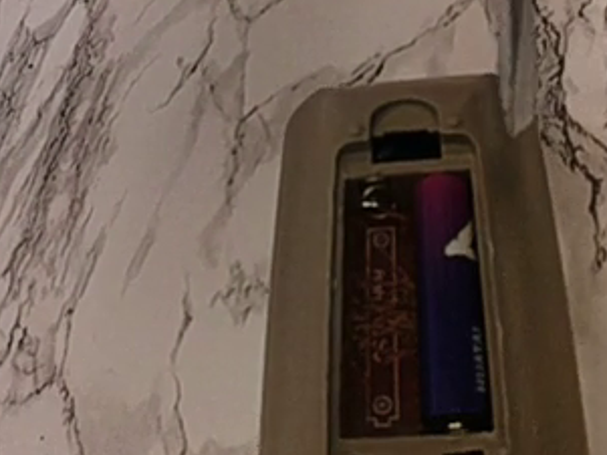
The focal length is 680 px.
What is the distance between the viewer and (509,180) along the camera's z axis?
4.31 inches

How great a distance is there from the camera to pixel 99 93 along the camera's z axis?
0.243m

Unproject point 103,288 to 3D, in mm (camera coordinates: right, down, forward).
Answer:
(-57, 18, 190)

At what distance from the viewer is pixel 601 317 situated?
11.0 cm

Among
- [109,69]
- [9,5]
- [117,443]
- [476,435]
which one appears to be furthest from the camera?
[9,5]

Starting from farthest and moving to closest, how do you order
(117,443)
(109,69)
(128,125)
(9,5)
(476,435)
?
1. (9,5)
2. (109,69)
3. (128,125)
4. (117,443)
5. (476,435)

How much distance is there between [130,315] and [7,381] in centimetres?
5.8

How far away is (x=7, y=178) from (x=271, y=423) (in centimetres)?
20.1

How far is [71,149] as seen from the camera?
23.6 centimetres

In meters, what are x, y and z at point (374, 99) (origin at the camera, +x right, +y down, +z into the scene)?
(0.013, -0.023, 0.123)

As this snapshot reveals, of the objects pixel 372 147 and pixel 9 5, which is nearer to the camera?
pixel 372 147

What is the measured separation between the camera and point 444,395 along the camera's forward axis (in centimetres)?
9.2

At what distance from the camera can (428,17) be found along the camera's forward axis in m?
0.166

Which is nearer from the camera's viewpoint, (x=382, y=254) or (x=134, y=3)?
(x=382, y=254)

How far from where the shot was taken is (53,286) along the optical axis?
0.205 m

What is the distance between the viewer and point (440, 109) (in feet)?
0.392

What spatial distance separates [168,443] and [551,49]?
12.5cm

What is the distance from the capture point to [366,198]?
114 mm

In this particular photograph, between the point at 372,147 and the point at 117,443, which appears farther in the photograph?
the point at 117,443

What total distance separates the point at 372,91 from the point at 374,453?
2.62 inches

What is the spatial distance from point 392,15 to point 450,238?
0.293 feet

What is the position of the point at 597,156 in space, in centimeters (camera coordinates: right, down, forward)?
(5.7, -1.4, 12.3)
